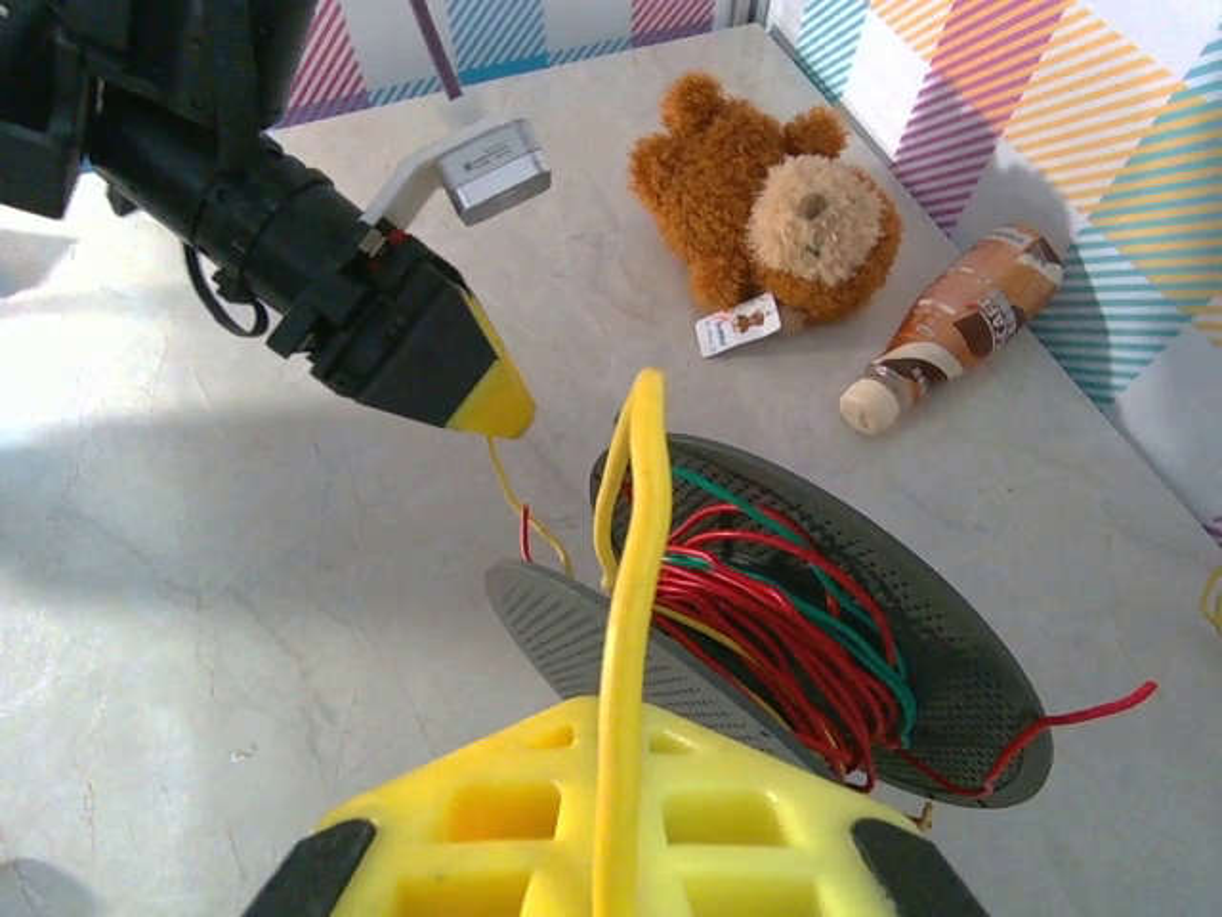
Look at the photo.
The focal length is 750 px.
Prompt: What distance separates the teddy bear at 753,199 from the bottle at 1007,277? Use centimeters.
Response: The distance is about 16.1 cm.

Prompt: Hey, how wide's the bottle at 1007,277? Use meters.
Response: 0.052 m, roughly.

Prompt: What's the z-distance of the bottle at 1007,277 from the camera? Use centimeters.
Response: Roughly 45.2 cm.

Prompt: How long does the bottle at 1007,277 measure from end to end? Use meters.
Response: close to 0.168 m

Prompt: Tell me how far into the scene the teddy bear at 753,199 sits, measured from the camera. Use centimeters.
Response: Its depth is about 47.5 cm.

